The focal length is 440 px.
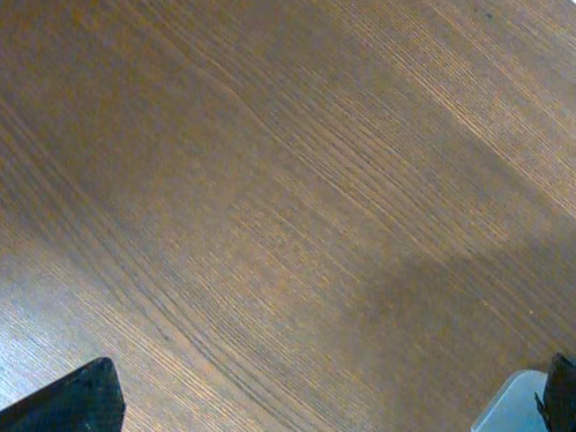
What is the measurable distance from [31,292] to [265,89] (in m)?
0.23

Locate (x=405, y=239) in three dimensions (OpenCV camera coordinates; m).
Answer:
(0.092, 0.019, 0.336)

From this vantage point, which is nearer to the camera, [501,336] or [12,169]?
[501,336]

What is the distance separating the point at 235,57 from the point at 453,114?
18.2cm

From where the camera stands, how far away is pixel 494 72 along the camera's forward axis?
1.139ft

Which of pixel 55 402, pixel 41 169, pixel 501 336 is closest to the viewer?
pixel 55 402

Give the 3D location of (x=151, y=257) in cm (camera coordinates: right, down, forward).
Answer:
(-10.2, 3.1, 34.4)

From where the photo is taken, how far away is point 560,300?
1.068ft

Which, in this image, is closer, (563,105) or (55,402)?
(55,402)

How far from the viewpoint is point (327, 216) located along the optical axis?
0.34m

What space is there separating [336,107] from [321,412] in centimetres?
23.7

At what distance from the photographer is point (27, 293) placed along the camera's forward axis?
1.133 feet

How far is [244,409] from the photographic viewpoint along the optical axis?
0.33 m

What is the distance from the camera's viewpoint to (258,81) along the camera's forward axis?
35.5cm

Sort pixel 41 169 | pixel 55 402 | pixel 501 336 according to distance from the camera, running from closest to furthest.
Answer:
1. pixel 55 402
2. pixel 501 336
3. pixel 41 169

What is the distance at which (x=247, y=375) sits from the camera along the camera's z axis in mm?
332

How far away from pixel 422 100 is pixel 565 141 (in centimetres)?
12.4

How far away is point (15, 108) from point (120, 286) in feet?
0.52

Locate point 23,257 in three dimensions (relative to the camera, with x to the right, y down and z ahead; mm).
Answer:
(-196, 31, 348)

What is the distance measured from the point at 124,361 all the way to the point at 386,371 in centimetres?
19.6

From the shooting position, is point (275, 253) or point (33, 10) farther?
point (33, 10)

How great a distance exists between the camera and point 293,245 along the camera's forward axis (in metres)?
0.34

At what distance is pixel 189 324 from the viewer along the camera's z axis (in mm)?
338
